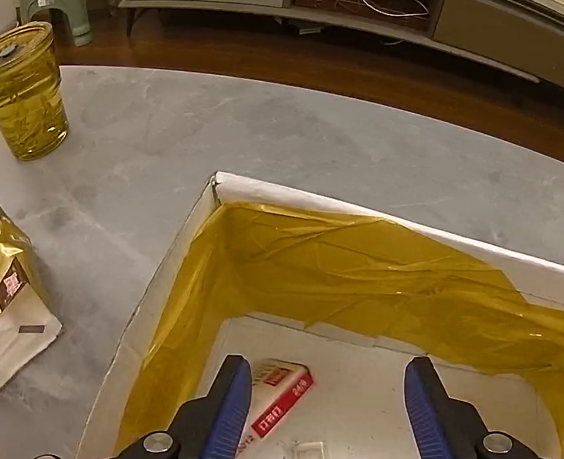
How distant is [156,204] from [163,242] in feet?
0.12

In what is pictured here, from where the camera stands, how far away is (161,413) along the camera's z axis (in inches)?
5.81

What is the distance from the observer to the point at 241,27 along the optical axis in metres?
1.45

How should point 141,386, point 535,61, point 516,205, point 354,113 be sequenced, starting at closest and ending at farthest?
1. point 141,386
2. point 516,205
3. point 354,113
4. point 535,61

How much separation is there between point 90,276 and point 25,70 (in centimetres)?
18.0

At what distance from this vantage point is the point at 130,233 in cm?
28.1

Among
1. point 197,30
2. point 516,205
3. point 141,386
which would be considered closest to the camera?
point 141,386

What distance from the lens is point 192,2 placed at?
121.9 centimetres

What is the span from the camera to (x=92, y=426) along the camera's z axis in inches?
3.71

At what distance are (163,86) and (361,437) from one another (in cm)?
37.5

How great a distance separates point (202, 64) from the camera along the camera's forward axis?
1263mm

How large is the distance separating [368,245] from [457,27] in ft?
4.12

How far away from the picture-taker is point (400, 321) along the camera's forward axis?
0.19 m

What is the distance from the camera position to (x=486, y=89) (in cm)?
130.4

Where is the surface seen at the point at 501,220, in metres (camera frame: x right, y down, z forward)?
(0.190, -0.010, 0.310)

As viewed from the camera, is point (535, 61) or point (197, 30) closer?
point (535, 61)

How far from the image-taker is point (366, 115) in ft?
1.25

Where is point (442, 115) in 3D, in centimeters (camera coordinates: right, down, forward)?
(50.3, -37.5, 117.0)

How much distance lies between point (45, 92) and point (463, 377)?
39.7cm

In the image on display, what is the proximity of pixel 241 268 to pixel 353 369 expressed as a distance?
96mm

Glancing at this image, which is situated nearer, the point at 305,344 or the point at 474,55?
the point at 305,344

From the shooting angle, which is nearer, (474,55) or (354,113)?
(354,113)

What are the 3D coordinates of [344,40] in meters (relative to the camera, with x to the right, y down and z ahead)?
(0.223, -0.737, 1.416)
